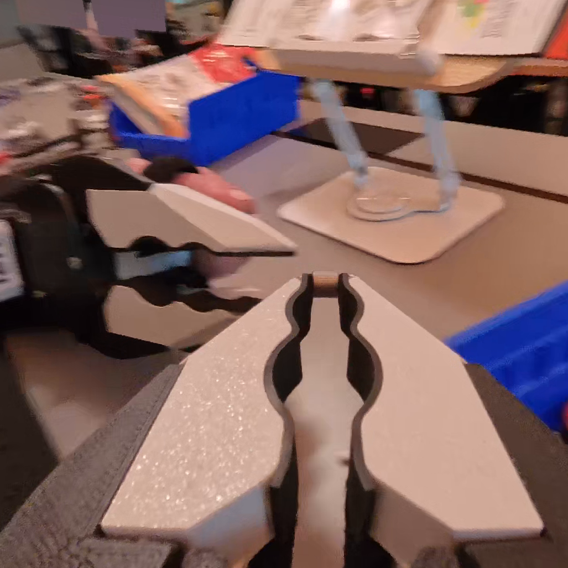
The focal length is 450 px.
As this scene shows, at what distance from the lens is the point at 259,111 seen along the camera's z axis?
822 millimetres

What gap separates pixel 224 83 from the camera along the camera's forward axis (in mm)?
941

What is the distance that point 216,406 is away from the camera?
0.083 meters

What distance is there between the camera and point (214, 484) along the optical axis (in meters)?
0.068

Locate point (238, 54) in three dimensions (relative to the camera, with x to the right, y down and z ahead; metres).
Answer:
(-0.083, -0.452, 0.949)

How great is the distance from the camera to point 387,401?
8.2cm

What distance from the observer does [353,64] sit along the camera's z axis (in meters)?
0.398

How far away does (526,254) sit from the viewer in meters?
0.396

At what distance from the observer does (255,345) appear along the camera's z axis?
10.0 cm

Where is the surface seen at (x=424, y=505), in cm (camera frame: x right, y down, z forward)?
(2.1, 3.3, 6.2)

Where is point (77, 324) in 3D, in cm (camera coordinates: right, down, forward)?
(-10.2, 2.2, 23.4)

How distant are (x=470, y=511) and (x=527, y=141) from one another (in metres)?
0.663

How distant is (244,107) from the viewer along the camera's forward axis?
79.1 cm
